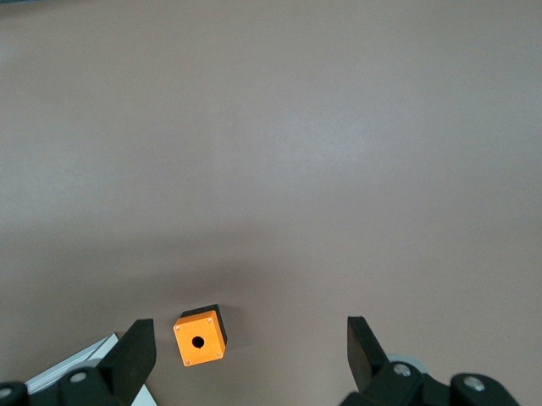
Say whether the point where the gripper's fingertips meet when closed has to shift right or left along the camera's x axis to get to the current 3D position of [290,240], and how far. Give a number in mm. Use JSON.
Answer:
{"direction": "right", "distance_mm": 43}

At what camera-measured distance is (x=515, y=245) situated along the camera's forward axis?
2.023 ft

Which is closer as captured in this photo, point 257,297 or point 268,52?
point 268,52

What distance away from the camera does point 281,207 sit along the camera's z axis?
61.7 cm

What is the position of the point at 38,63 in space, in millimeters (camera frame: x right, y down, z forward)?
(-434, -261, 601)

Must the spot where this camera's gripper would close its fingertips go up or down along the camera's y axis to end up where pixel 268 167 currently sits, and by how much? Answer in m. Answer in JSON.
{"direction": "up", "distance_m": 0.128}

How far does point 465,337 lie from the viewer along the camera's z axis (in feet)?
2.080

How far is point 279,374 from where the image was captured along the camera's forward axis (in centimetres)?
64.7

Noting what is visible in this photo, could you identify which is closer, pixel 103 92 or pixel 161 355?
pixel 103 92

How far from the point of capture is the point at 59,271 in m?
0.634

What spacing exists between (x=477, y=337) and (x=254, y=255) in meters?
0.464

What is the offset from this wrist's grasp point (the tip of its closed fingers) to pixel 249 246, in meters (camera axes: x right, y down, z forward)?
(-0.034, 0.021, 0.461)

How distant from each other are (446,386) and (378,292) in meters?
0.557

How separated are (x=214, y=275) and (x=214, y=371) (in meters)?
0.198

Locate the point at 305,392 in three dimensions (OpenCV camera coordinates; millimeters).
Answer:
(64, 377, 649)

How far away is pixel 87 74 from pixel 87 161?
0.527 ft

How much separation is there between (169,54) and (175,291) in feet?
1.461

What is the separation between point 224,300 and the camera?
634 millimetres

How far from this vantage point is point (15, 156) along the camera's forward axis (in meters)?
0.616

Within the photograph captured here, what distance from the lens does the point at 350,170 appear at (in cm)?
61.0

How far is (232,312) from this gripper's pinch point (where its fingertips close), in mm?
501

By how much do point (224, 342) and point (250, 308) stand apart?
78 mm

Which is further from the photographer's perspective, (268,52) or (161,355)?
(161,355)

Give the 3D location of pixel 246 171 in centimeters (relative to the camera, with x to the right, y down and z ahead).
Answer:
(-5.1, -6.2, 61.2)

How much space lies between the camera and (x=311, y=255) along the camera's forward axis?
0.625 metres
